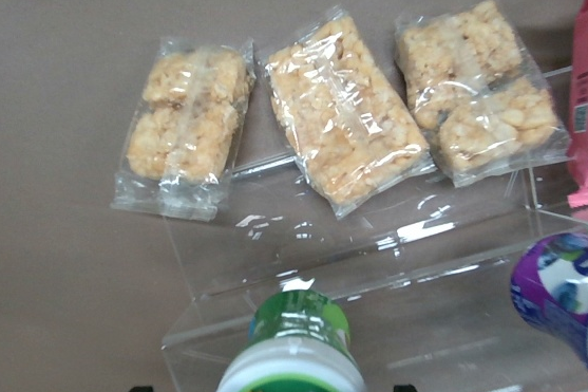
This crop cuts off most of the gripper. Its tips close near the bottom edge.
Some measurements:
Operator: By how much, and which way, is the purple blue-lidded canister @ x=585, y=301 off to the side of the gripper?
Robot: Right: 11.1 cm.
